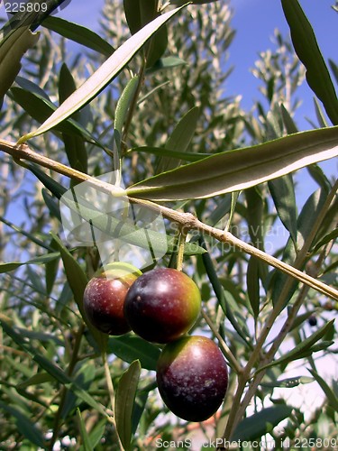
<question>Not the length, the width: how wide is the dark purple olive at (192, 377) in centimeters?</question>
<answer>1.8 centimetres</answer>
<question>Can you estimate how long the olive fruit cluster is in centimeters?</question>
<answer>4.4 centimetres</answer>
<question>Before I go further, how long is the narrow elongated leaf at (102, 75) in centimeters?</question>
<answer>5.2 centimetres</answer>
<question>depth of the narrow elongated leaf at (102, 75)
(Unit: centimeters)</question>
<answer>19.7 centimetres</answer>
